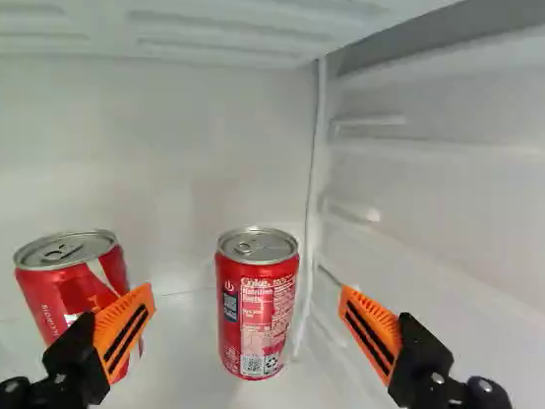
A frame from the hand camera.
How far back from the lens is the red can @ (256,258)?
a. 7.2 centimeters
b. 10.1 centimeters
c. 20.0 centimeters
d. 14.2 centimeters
d. 14.2 centimeters
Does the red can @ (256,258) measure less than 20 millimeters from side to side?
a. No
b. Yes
a. No
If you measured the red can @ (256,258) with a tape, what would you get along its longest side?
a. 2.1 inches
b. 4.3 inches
b. 4.3 inches
